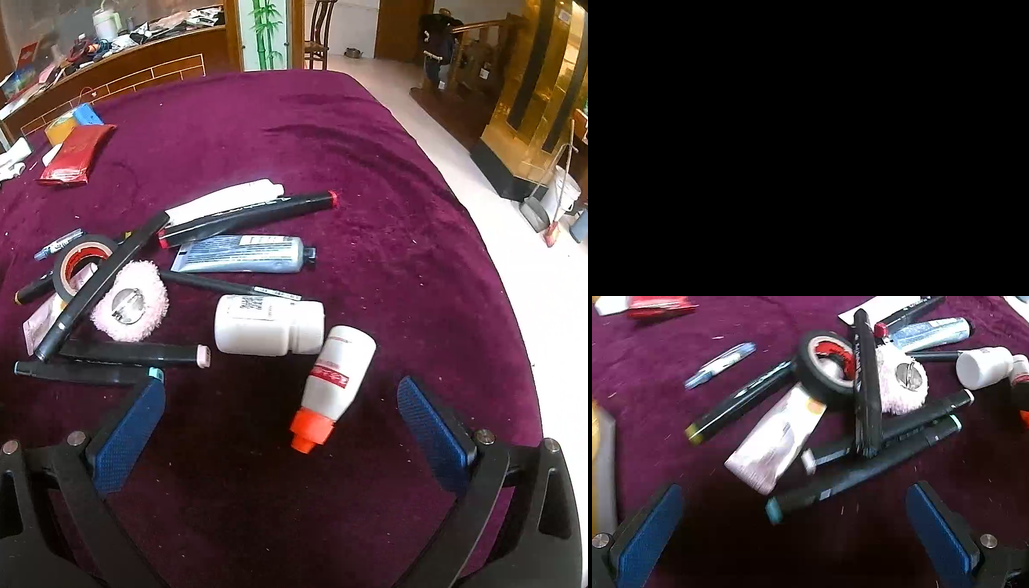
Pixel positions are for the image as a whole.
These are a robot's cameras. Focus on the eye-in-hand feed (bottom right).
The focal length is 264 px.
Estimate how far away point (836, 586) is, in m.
0.125
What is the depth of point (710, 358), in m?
0.230
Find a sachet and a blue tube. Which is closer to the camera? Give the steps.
Sachet: at (779, 435), depth ≈ 17.2 cm
Blue tube: at (929, 332), depth ≈ 21.9 cm
Comparison: 17.2 < 21.9
Answer: sachet
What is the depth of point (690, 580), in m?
0.128
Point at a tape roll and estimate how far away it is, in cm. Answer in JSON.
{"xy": [825, 364], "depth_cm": 18.3}
